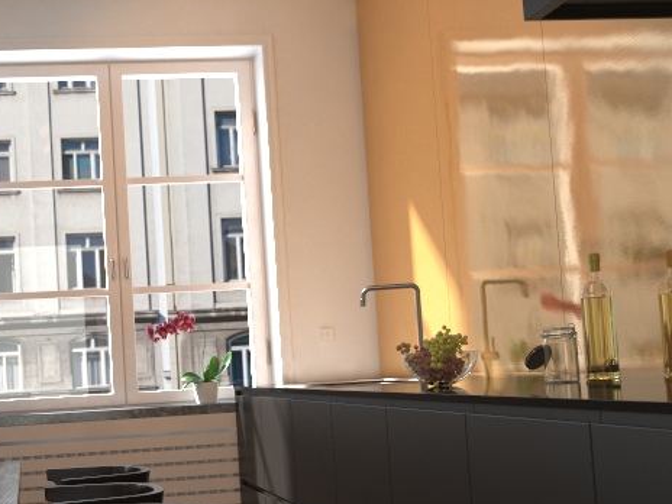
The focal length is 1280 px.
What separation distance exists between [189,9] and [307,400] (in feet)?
7.75

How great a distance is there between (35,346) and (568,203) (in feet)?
174

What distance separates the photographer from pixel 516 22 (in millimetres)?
4301

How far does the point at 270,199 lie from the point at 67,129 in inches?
2051

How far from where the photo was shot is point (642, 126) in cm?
350

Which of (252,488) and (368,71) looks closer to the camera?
(252,488)

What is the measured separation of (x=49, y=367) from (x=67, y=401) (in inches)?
1987

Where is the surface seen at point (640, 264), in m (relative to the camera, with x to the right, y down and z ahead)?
(0.81, 0.03, 3.54)

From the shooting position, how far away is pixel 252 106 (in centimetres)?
631

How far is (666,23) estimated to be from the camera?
335cm

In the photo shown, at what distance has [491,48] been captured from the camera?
4.52 m

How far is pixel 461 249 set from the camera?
4916 millimetres

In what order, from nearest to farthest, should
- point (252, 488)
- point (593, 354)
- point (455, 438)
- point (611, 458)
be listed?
point (611, 458), point (455, 438), point (593, 354), point (252, 488)

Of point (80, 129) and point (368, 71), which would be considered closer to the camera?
point (368, 71)

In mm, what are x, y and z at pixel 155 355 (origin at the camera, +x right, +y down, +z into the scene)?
(-7887, 4534, 55509)

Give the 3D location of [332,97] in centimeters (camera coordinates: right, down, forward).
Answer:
(-2, -74, 616)

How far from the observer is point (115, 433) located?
18.9 ft

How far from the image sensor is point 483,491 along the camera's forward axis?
274cm

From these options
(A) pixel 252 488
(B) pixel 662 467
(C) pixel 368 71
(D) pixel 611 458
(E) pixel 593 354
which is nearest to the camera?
(B) pixel 662 467

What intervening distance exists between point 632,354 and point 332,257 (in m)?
2.62

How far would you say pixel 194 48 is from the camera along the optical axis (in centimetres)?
604

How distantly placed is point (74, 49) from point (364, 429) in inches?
116

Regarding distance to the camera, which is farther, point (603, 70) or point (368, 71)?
point (368, 71)
